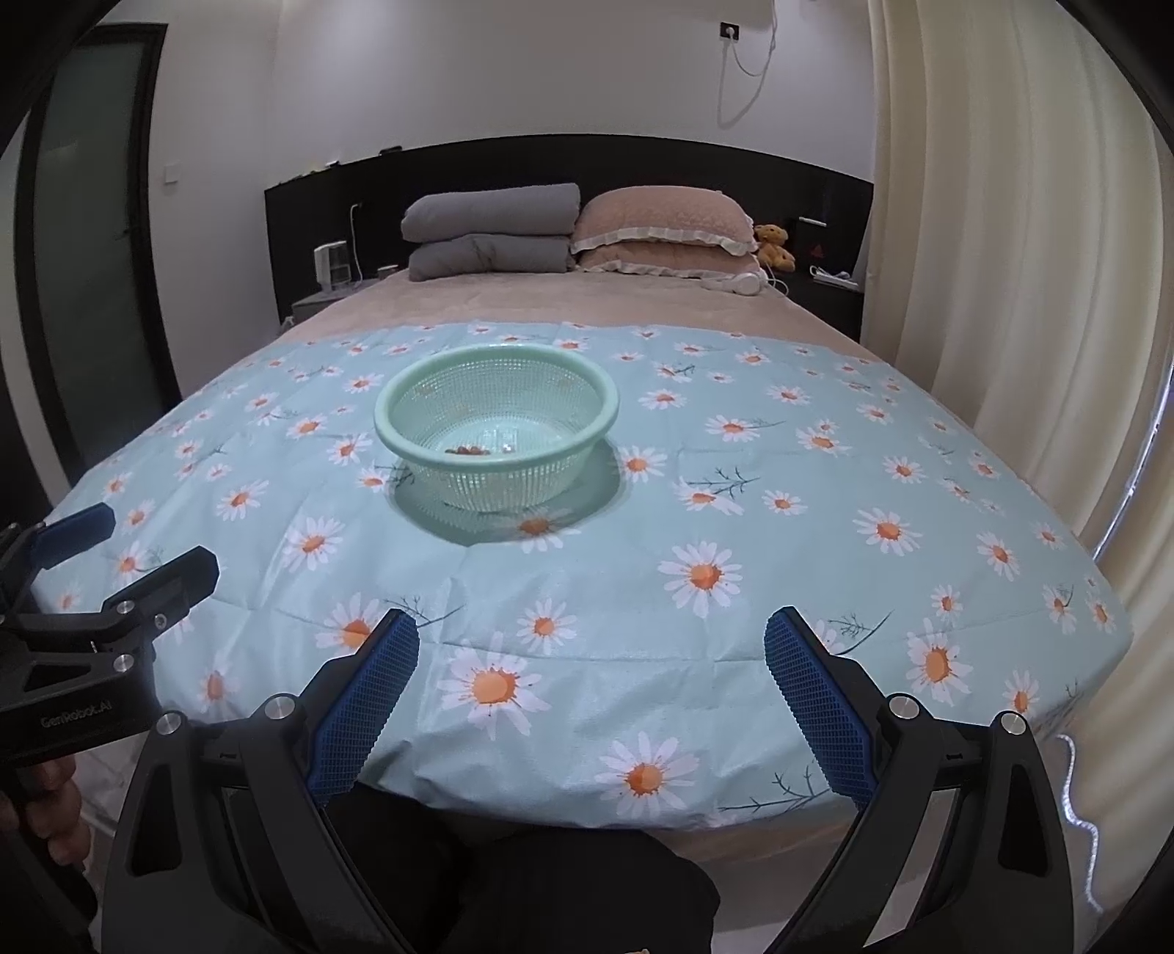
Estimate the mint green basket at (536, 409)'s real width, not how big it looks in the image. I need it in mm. 182 mm.
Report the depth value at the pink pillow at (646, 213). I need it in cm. 137.3 cm.
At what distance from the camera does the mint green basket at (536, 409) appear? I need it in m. 0.475 m.
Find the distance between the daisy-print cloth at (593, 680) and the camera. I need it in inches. 9.8 in.
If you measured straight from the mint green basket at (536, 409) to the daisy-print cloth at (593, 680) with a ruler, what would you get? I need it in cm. 30.6 cm.
